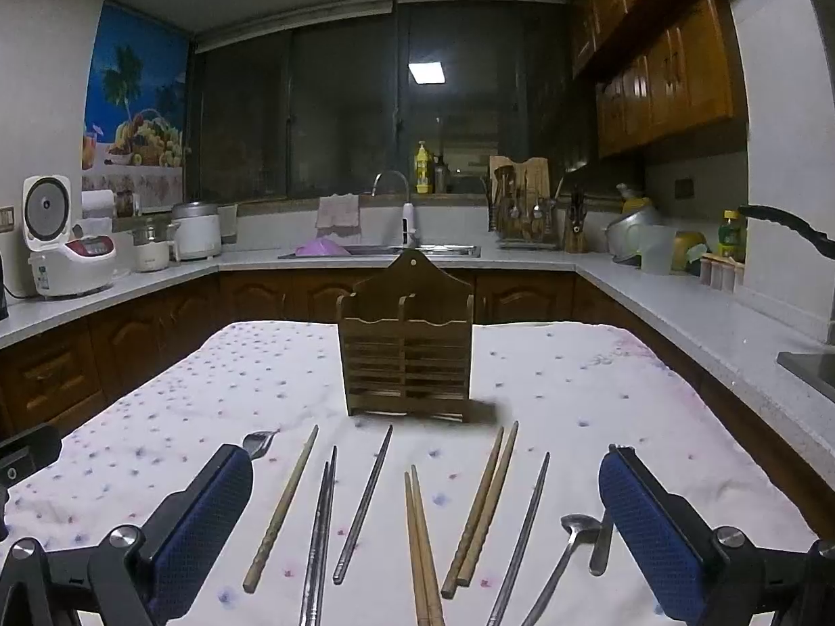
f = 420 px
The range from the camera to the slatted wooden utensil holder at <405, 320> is 44.2 centimeters.
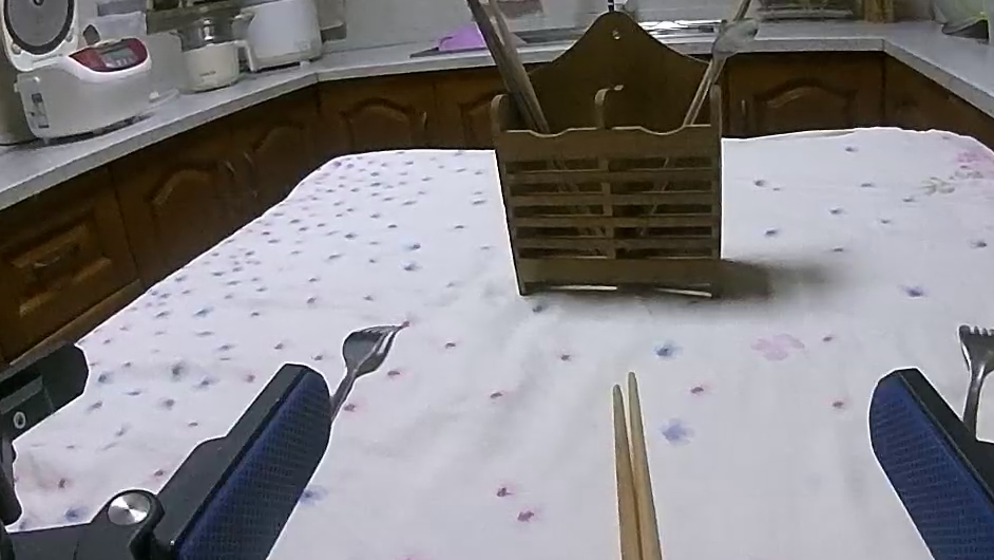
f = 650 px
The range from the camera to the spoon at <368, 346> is 37.7 centimeters.
